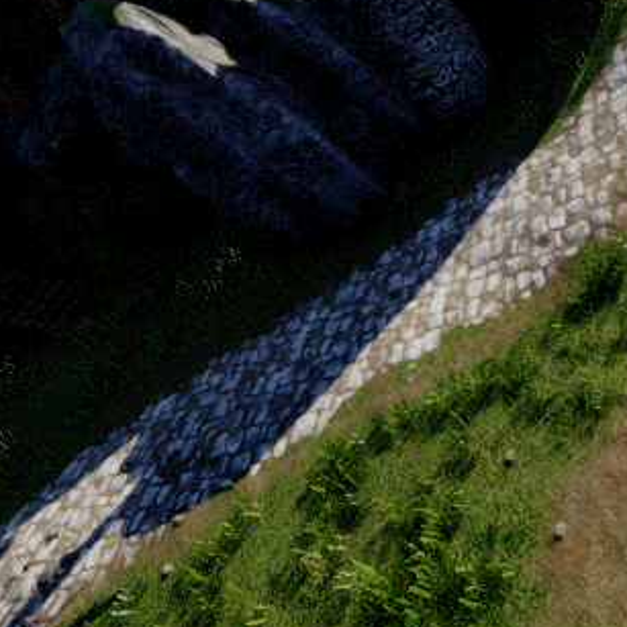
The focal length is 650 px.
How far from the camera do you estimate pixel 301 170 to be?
1284 centimetres

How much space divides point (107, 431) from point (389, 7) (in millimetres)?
10315

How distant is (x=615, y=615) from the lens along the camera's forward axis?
245 inches

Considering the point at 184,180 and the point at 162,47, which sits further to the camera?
the point at 184,180

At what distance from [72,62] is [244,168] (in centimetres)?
722

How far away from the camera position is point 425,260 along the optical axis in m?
11.4

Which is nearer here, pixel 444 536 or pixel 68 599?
pixel 444 536

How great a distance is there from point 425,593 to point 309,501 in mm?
2429

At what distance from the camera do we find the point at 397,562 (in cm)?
799

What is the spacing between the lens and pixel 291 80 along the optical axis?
13252 millimetres

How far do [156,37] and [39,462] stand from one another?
8.67 metres

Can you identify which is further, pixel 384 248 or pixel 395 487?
pixel 384 248

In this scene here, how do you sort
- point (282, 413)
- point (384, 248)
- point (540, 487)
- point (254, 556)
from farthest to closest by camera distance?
point (384, 248), point (282, 413), point (254, 556), point (540, 487)

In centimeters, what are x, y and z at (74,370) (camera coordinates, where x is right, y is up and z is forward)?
(-527, -112, 1592)

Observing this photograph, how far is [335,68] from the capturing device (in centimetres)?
1304

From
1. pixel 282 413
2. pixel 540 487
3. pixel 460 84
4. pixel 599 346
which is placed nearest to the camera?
pixel 540 487

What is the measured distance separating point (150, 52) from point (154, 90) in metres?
0.74

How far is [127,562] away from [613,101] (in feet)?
34.6

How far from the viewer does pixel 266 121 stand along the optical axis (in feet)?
39.6

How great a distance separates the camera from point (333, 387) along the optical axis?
35.0 ft

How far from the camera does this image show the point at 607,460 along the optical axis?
23.5ft

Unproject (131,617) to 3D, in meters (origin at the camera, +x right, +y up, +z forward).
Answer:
(-2.31, -3.88, 9.84)

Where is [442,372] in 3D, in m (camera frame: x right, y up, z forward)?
(1.87, -0.79, 9.47)
